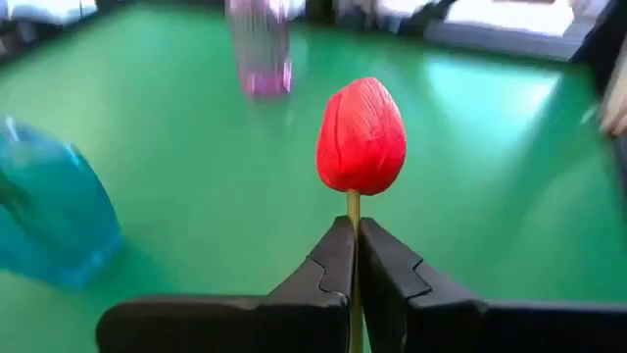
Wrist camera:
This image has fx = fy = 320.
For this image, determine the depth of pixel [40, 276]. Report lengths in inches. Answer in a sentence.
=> From where the picture was taken, pixel [40, 276] is about 8.1 inches away.
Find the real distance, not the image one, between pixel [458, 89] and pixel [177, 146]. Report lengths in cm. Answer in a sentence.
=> In the real scene, pixel [458, 89] and pixel [177, 146] are separated by 33.2 centimetres, point to point.
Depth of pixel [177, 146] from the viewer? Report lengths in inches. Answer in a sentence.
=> The camera is separated from pixel [177, 146] by 12.7 inches.
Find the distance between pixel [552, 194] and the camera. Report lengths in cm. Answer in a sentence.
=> Pixel [552, 194] lies at roughly 27.6 centimetres from the camera.
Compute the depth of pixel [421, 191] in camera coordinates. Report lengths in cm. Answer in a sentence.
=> The depth of pixel [421, 191] is 27.8 centimetres.
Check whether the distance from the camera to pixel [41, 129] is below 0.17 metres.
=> no
